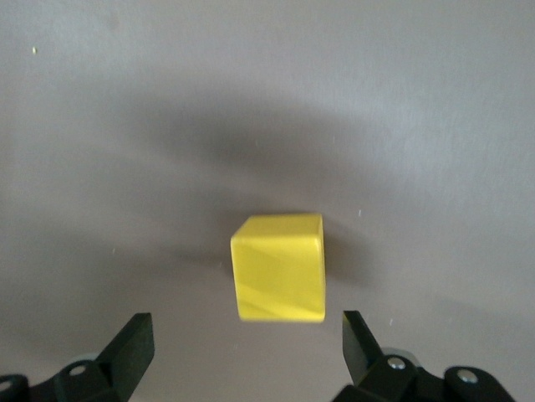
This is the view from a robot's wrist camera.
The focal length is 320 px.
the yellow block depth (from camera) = 7 inches
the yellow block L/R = right
